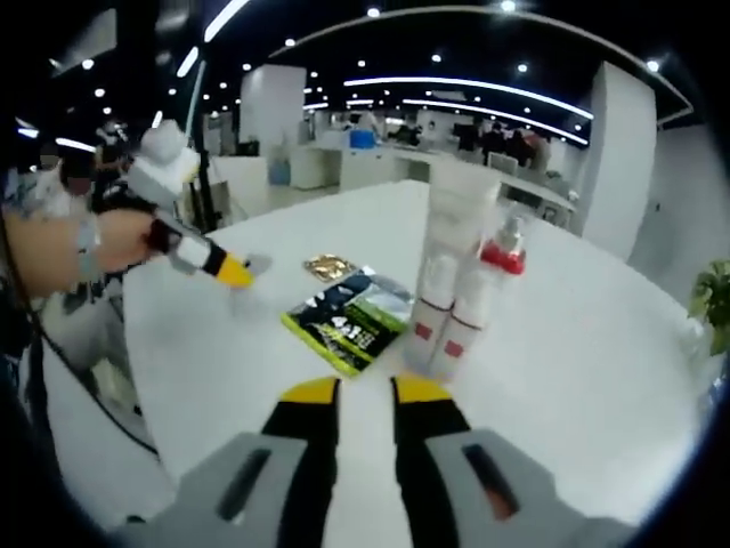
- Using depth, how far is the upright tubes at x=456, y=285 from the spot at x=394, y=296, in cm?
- 15.1 cm
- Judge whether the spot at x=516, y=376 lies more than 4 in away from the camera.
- Yes
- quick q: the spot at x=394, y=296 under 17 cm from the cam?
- No
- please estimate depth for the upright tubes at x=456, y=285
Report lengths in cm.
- 16.9 cm
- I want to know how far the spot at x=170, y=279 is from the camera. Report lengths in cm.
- 31.0 cm
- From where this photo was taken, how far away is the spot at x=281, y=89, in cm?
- 341.1 cm
